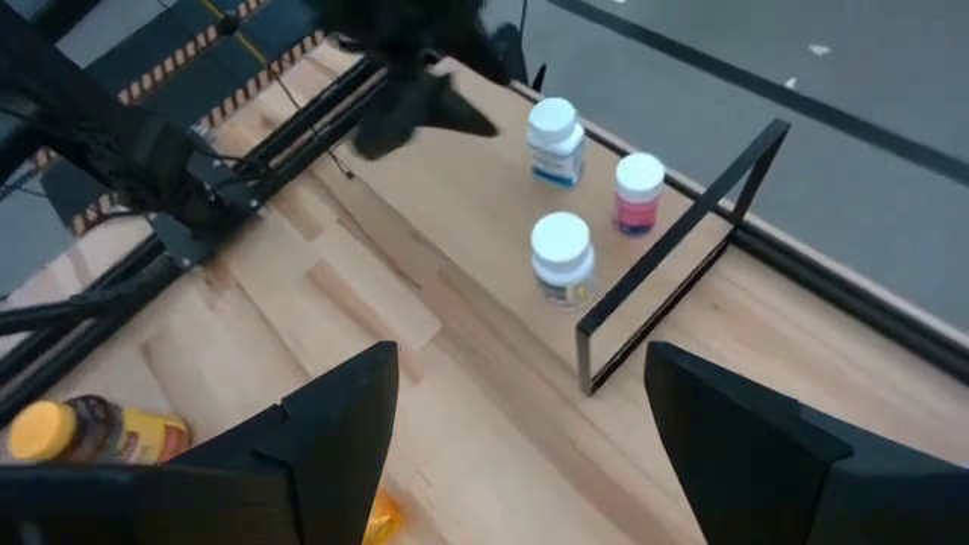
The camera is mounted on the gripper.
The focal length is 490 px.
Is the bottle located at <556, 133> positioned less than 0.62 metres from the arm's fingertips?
yes
